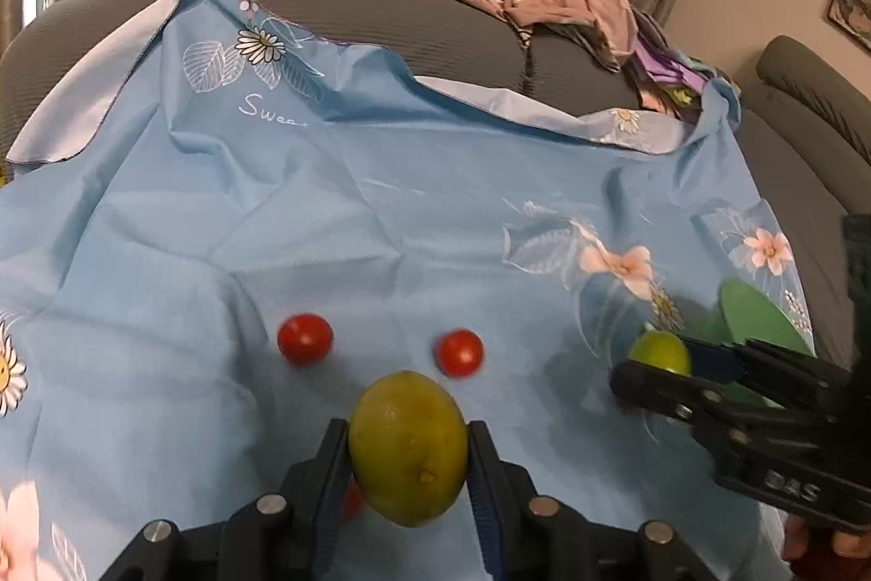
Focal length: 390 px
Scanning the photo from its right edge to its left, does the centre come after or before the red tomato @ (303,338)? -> Before
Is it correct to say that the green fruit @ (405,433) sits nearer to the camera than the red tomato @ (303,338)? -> Yes
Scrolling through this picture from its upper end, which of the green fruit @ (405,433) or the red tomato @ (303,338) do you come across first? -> The red tomato
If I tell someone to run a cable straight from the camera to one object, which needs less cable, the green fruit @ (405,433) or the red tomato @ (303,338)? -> The green fruit
